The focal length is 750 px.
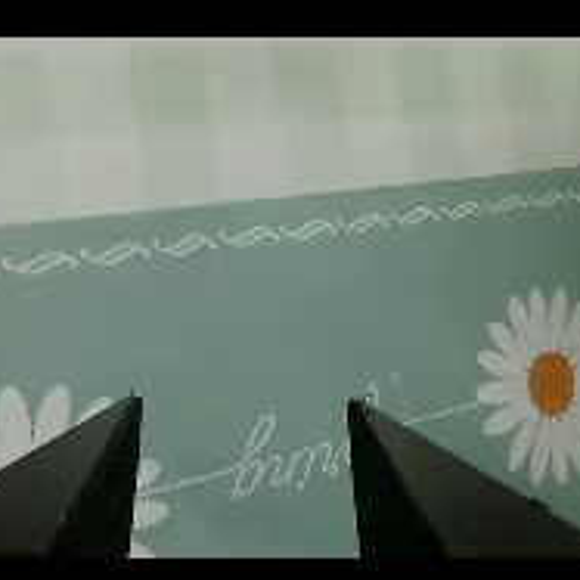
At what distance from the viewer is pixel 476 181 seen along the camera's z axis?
0.445 metres

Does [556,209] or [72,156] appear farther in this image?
[556,209]

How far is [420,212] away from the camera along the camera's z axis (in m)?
0.424

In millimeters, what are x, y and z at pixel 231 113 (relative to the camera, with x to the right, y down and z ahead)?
(-30, -89, 375)

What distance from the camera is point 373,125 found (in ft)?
1.358

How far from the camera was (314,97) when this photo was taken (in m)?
0.398

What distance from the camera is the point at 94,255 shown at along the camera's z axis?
337 millimetres

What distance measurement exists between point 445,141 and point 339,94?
72mm

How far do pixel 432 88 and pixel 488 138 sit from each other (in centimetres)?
4.7

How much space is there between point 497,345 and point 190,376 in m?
0.192

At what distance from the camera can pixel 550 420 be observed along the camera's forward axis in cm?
45.9

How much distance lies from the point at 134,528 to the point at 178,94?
0.677ft

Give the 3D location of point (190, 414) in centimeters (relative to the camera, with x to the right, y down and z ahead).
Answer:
(-4.7, 5.9, 35.2)

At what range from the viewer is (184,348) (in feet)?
1.160

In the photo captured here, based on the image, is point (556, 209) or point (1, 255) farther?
point (556, 209)

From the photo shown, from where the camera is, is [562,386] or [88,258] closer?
[88,258]

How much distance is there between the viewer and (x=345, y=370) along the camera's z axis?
1.292ft

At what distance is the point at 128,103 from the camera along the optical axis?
0.350 meters

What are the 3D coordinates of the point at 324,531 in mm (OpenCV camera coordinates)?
(18, 124, 380)

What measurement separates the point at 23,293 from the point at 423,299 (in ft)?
0.708

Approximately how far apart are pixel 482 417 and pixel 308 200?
163mm
